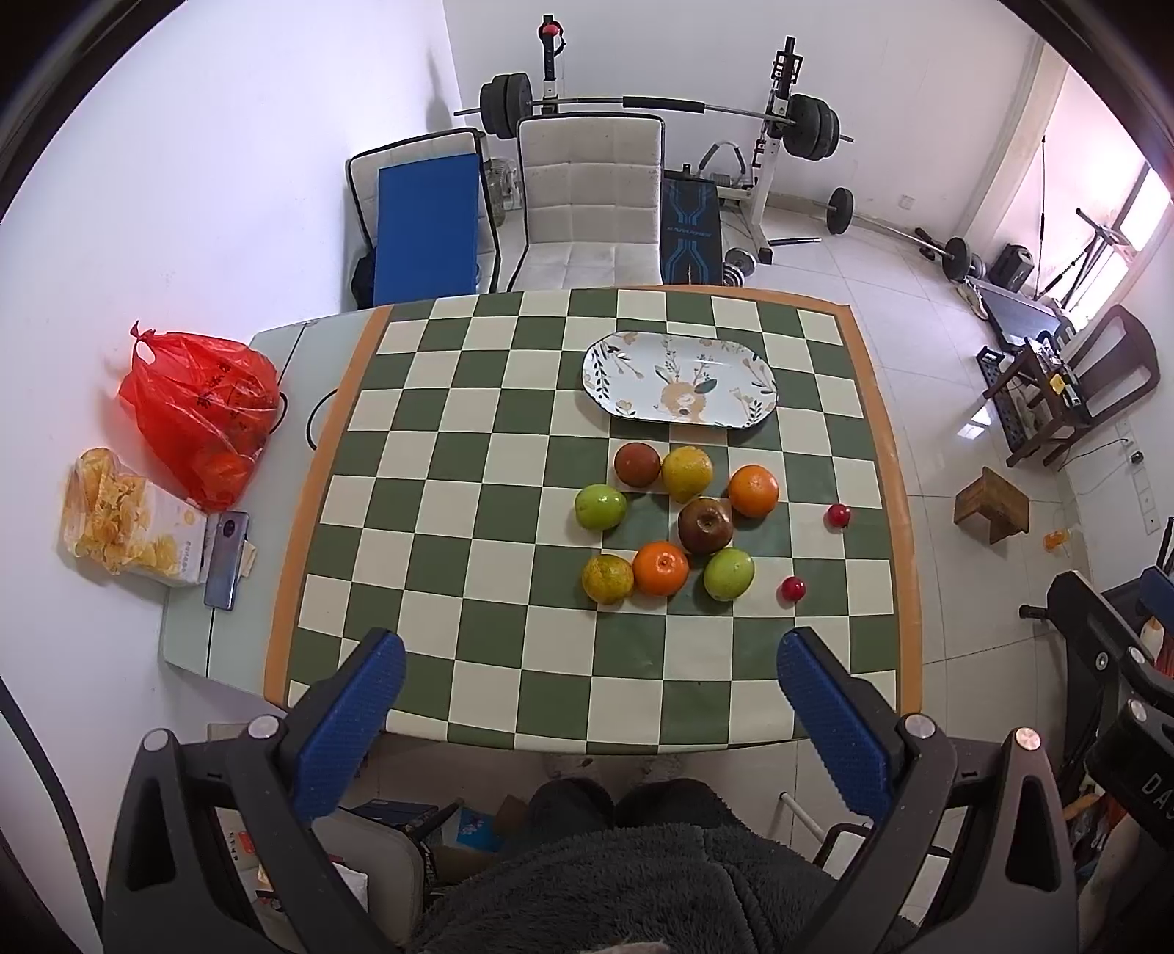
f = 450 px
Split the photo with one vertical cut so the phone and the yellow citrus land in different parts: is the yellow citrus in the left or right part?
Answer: right
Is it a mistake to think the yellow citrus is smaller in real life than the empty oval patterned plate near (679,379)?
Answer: no
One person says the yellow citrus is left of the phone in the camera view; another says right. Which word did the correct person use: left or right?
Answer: right
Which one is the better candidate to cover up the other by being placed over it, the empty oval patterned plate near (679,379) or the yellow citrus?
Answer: the empty oval patterned plate
